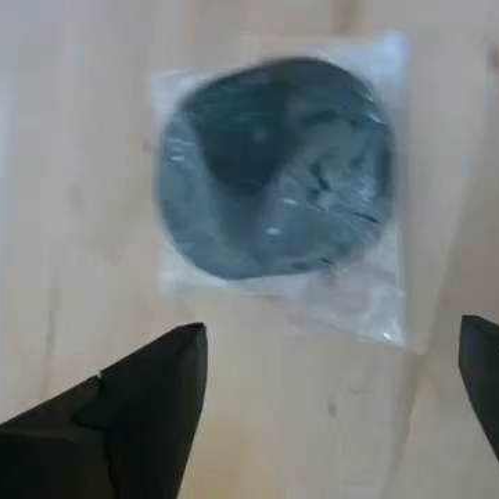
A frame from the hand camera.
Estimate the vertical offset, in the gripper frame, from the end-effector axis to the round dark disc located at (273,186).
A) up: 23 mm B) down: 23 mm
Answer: A)
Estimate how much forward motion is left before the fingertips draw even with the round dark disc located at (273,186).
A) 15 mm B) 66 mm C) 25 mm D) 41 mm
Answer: B)
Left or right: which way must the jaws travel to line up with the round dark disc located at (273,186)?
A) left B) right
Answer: A)
